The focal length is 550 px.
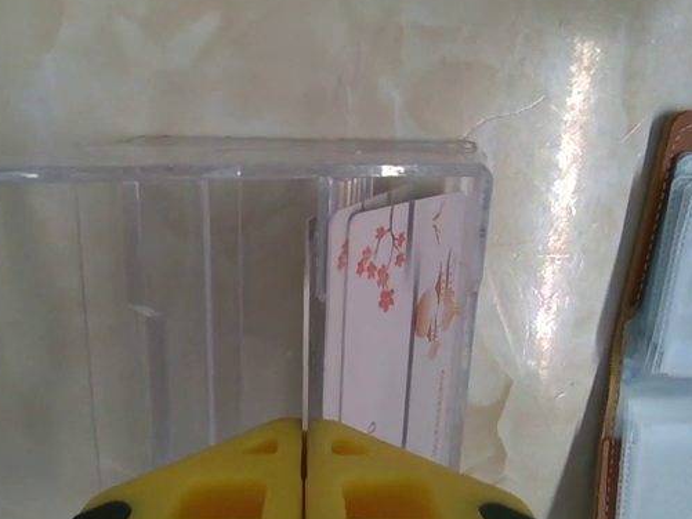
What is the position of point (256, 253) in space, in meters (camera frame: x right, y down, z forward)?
(-0.025, -0.002, 0.149)

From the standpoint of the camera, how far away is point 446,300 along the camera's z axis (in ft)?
0.500

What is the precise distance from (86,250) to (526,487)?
0.157m

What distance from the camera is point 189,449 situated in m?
0.161

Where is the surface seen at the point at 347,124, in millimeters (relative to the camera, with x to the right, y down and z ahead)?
(0, -36, 145)

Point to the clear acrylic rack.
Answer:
(188, 301)

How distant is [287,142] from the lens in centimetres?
14.3

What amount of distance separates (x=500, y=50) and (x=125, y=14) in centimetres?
9.7

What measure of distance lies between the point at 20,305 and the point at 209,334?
0.052 metres

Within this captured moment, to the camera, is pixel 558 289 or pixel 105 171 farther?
pixel 558 289

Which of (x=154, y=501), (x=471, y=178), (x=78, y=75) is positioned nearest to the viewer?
(x=154, y=501)

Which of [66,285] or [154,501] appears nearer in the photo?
[154,501]

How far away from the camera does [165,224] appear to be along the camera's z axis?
0.143 m

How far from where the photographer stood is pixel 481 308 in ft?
0.542

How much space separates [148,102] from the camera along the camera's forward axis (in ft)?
0.442

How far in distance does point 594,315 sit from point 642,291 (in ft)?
0.049

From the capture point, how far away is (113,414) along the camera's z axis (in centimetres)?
15.5

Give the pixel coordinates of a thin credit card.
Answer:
[307, 329]

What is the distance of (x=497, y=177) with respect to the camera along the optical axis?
155 millimetres
